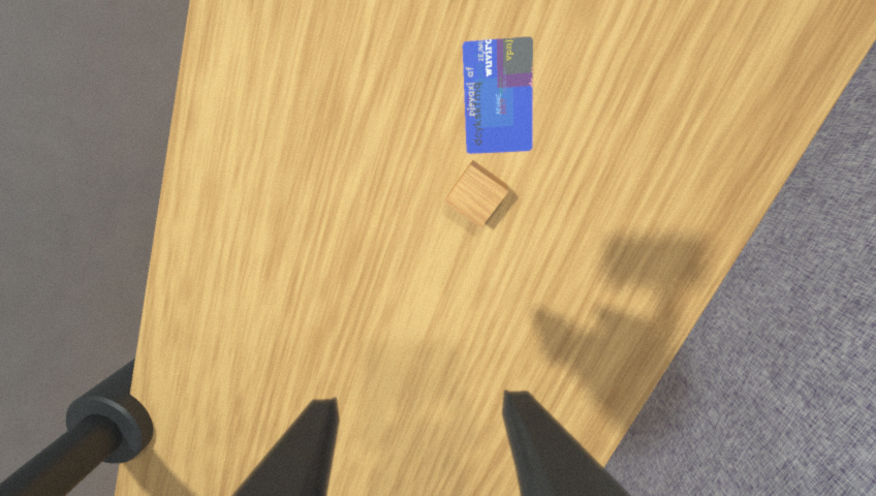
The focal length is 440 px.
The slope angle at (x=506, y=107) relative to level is 0 degrees.
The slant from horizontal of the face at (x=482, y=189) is 0 degrees.
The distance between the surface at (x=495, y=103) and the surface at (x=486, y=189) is 7 cm.
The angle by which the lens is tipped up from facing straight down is 19 degrees.
